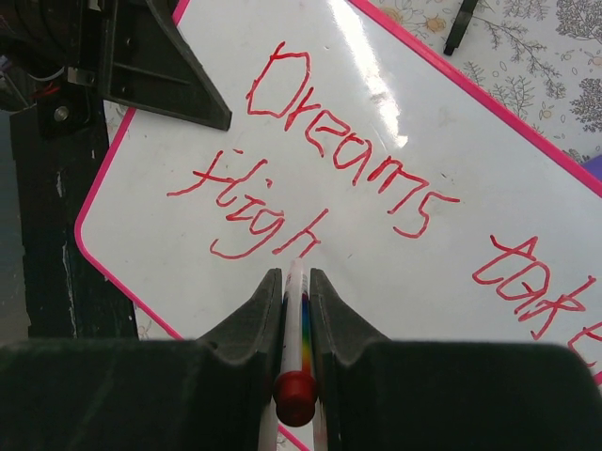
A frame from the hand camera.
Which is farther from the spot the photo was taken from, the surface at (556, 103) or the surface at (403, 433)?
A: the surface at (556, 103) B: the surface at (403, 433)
A
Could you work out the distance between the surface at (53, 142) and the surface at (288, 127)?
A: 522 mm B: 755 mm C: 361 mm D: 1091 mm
C
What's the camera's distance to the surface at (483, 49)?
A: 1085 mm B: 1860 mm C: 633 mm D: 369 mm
D
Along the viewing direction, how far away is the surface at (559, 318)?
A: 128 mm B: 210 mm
B
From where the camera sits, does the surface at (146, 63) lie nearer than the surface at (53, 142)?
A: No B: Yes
B
